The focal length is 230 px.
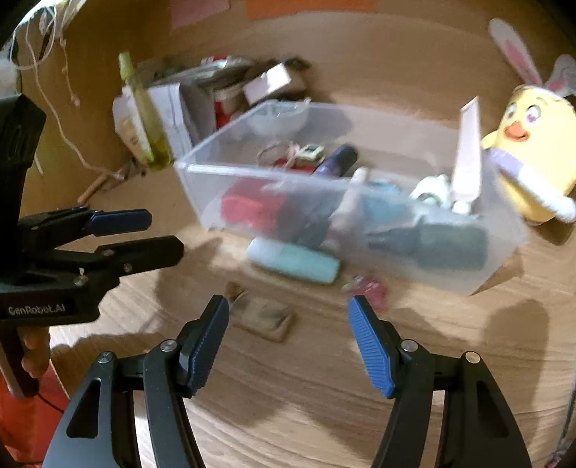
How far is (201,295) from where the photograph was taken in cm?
17.1

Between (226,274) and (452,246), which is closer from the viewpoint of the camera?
(452,246)

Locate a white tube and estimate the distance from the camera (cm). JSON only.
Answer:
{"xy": [467, 151], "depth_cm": 16.7}

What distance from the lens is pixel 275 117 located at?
0.27 metres

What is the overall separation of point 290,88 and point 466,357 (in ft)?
1.16

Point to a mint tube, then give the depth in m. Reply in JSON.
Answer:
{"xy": [295, 262], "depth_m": 0.168}

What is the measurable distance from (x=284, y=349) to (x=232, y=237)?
115 mm

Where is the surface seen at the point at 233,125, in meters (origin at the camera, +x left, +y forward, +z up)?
(0.054, 0.212, 0.110)

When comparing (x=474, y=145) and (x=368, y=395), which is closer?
(x=368, y=395)

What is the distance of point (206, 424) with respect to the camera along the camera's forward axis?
0.10 metres

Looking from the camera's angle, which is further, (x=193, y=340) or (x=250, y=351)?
(x=250, y=351)

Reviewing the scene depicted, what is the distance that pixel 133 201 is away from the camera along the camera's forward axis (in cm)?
28.7

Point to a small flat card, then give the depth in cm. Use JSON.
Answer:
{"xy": [261, 318], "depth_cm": 14.3}

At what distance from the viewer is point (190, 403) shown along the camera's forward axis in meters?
0.11

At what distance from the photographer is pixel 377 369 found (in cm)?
6.8

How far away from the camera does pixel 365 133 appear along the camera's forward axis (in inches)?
9.44

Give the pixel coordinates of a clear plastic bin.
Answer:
(216, 181)

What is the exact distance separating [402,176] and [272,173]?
0.19 m

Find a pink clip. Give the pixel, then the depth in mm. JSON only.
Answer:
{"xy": [366, 288], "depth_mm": 158}

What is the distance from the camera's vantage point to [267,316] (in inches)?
5.64

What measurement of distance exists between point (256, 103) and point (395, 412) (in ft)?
1.20

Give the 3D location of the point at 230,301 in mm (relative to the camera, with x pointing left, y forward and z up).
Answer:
(41, 157, -48)
